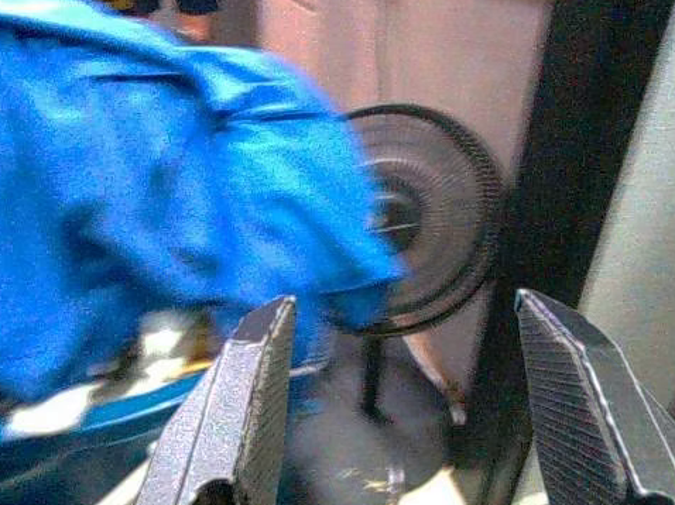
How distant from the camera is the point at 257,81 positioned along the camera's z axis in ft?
1.105

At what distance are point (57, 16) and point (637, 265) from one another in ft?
1.962

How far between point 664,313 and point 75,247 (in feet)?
2.227

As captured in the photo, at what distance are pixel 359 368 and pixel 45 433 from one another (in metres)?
0.810

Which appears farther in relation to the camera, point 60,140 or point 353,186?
point 353,186

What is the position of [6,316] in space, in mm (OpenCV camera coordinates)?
(-135, 26, 233)

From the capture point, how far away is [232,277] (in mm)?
252

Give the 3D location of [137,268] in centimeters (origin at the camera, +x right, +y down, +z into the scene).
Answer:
(-8.4, 0.7, 24.2)

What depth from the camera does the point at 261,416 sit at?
0.264 ft

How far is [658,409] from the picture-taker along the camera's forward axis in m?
0.078

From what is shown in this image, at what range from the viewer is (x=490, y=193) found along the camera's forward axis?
29.35 inches

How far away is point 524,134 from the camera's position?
0.643 metres

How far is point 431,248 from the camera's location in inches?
31.71

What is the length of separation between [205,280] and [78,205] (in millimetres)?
60

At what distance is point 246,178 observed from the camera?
11.31 inches

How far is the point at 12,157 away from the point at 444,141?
0.589 meters

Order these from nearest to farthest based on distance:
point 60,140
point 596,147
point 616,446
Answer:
point 616,446, point 60,140, point 596,147

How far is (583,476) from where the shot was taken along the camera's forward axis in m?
0.078

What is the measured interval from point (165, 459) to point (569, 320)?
65 mm

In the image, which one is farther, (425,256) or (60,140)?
(425,256)

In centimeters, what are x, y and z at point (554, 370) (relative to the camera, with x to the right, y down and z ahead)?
(3.5, 1.9, 9.3)

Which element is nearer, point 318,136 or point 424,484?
point 318,136

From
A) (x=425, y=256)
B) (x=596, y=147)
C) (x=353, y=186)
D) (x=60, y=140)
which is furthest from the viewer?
(x=425, y=256)
